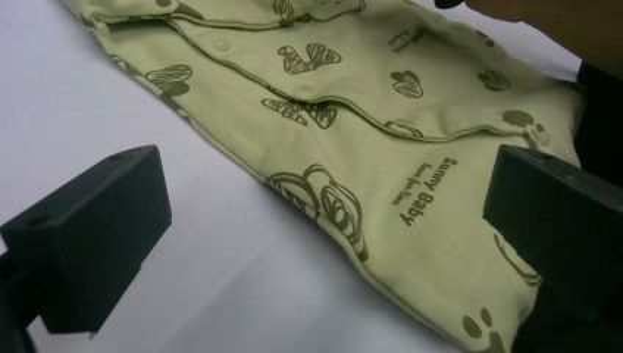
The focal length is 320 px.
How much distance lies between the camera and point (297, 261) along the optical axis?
5.19 inches

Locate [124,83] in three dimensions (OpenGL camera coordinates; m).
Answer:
(-0.102, 0.051, -0.172)

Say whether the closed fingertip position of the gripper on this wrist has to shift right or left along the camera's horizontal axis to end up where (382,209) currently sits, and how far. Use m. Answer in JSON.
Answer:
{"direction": "right", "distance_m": 0.029}

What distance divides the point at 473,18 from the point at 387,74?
176 millimetres

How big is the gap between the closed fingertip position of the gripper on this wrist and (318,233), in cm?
4.5

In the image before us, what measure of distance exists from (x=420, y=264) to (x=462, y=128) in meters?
0.093

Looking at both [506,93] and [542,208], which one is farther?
[506,93]

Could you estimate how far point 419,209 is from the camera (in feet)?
0.499

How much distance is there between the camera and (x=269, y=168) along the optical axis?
147 millimetres

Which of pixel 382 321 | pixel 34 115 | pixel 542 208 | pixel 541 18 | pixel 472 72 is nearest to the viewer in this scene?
pixel 542 208

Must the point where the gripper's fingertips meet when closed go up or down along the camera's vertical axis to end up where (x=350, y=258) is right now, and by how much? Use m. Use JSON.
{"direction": "down", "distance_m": 0.036}

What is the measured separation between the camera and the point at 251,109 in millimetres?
170

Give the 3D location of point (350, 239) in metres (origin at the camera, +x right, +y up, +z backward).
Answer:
(0.015, -0.024, -0.124)

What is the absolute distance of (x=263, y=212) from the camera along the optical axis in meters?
0.143

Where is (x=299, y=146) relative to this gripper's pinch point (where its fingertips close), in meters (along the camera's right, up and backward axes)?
(-0.011, 0.010, -0.046)

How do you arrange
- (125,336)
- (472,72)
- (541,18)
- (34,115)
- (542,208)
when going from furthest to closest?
(472,72) → (541,18) → (34,115) → (125,336) → (542,208)

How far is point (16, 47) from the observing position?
6.72 inches

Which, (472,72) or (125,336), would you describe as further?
(472,72)

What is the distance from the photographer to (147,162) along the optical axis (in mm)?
78

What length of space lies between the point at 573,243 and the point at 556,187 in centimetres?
1.2

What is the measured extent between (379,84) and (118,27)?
163 mm

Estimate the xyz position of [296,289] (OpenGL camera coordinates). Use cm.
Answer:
(-0.6, -4.4, -12.5)

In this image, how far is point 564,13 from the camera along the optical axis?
0.670ft

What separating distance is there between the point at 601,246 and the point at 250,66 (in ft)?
0.587

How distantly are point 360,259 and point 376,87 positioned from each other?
0.399 ft

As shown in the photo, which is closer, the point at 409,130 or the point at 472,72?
the point at 409,130

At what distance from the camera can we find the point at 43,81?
16.1 centimetres
